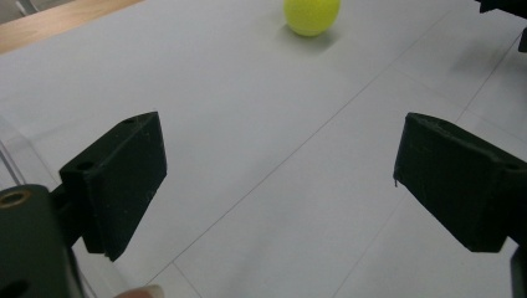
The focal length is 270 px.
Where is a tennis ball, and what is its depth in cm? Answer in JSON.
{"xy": [310, 14], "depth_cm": 29.6}
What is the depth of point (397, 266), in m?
0.192
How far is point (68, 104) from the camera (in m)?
0.251
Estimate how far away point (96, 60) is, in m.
0.290
